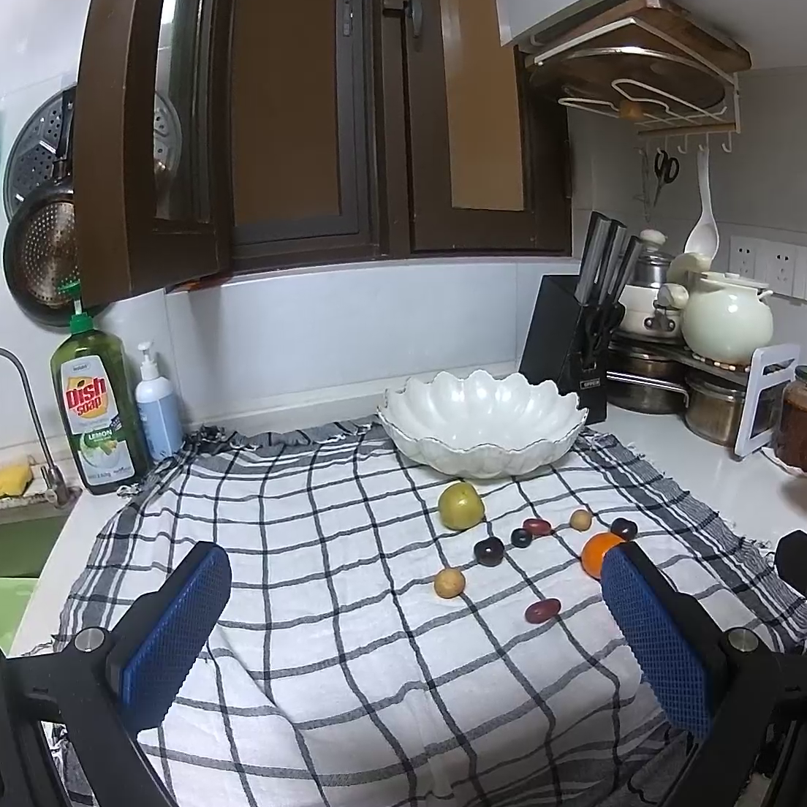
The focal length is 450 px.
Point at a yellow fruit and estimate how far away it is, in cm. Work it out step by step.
Pixel: (459, 505)
Edge pixels: (447, 487), (471, 527)
Size in pixels = sqrt((471 - 447)**2 + (527 - 487)**2) = 47 px
True size ~ 4.8 cm
Distance = focal length * true size / size in pixels = 450 * 4.8 / 47 = 46.0 cm
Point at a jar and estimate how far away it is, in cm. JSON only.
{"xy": [796, 429], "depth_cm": 48.7}
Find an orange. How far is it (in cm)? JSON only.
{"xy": [593, 551], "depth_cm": 37.1}
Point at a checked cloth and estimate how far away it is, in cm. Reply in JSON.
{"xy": [349, 719], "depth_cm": 25.4}
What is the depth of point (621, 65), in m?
0.42
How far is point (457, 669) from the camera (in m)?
0.29
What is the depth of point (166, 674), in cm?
6.8
